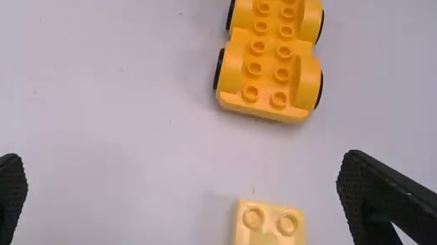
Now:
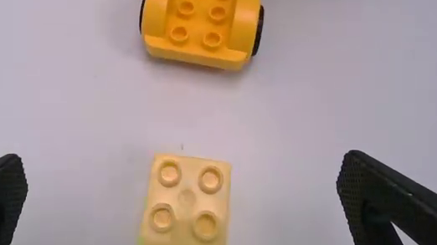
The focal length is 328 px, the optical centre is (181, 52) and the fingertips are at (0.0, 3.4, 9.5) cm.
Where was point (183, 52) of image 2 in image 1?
[254, 108]
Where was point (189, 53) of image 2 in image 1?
[259, 109]
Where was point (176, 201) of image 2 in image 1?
[260, 241]
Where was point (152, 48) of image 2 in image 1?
[226, 103]
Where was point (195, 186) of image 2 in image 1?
[275, 229]
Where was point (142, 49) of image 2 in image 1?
[211, 100]
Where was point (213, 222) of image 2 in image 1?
out of view
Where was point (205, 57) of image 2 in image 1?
[273, 113]
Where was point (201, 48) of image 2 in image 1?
[270, 106]
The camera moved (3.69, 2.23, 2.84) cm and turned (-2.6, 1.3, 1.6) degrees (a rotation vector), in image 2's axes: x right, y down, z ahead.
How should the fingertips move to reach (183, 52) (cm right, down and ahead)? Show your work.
In image 1: (254, 108)
Lens distortion: small
Without the rotation = (254, 108) rotated by (2.6, -1.3, -1.6) degrees = (247, 91)
Disparity in x = 247 - 183 = 64 px
Pixels from centre = 247 - 181 = 66 px
Depth = (focal length × move right - pixels from centre × move ahead) / disparity = (328 × 3.69 - 66 × 2.84) / 64 = (1210.32 - 187.44) / 64 = 1022.88 / 64 = 16.0 cm
Right of the camera = (x - centre x) × depth / focal length = (183 - 181) × 16.0 / 328 = 0.1 cm
Down from the camera = (y - centre y) × depth / focal length = (52 - 52) × 16.0 / 328 = 0.0 cm
Offset = (right, down, depth) - fingertips = (0.1, 0.0, 16.0) - (0.0, 3.4, 9.5) = (0.1, -3.4, 6.5) cm
Between the fingers? no
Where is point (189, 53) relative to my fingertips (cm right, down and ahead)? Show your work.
In image 1: (259, 109)
Lens distortion: small
Without the rotation = (259, 109) rotated by (2.6, -1.3, -1.6) degrees = (252, 91)
Disparity in x = 252 - 189 = 63 px
Pixels from centre = 252 - 181 = 71 px
Depth = (focal length × move right - pixels from centre × move ahead) / disparity = (328 × 3.69 - 71 × 2.84) / 63 = (1210.32 - 201.64) / 63 = 1008.68 / 63 = 16.0 cm
Right of the camera = (x - centre x) × depth / focal length = (189 - 181) × 16.0 / 328 = 0.4 cm
Down from the camera = (y - centre y) × depth / focal length = (53 - 52) × 16.0 / 328 = 0.0 cm
Offset = (right, down, depth) - fingertips = (0.4, 0.0, 16.0) - (0.0, 3.4, 9.5) = (0.4, -3.4, 6.5) cm
Between the fingers? no
